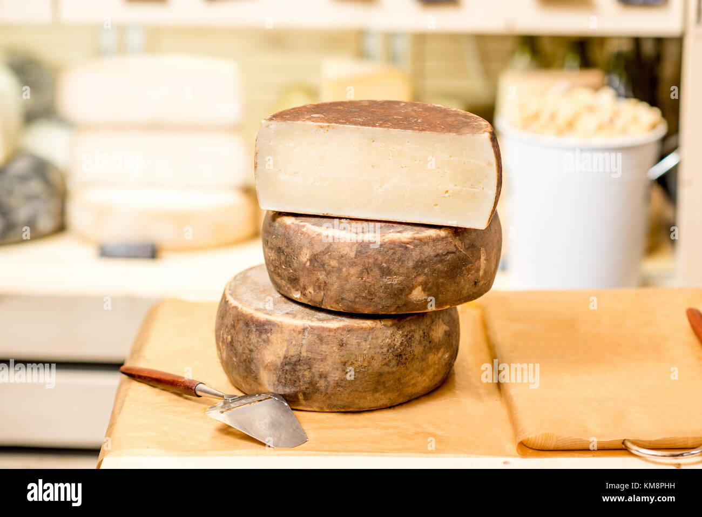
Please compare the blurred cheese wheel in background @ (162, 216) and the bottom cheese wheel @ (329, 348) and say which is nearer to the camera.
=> The bottom cheese wheel
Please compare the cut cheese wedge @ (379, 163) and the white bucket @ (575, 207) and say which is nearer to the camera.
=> The cut cheese wedge
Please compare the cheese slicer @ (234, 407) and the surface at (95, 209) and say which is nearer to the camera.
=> The cheese slicer @ (234, 407)
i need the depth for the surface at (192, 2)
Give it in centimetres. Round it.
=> Approximately 203 centimetres
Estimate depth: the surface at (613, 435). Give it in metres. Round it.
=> Approximately 1.32 metres
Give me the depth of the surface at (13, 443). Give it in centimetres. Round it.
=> Approximately 216 centimetres
